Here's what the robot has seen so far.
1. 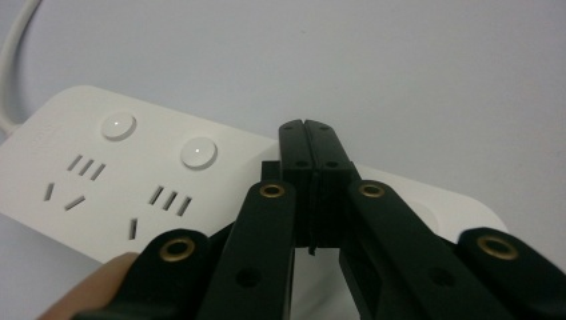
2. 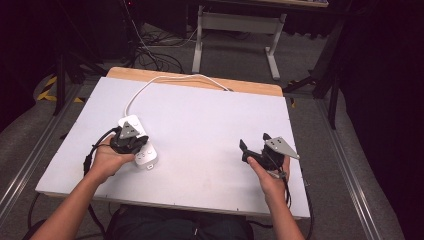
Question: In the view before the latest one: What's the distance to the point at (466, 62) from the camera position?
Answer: 7.0 in

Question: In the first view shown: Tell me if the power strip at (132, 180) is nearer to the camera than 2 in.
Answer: no

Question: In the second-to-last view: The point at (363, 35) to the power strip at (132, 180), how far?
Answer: 6.7 in

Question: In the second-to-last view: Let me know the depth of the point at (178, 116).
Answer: 5.1 in

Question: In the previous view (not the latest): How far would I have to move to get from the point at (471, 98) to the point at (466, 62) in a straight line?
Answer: 1.2 in

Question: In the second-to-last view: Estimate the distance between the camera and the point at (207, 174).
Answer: 4.4 in

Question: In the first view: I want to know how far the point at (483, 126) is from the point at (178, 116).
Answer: 6.1 in

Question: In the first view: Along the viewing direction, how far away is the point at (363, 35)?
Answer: 7.8 in

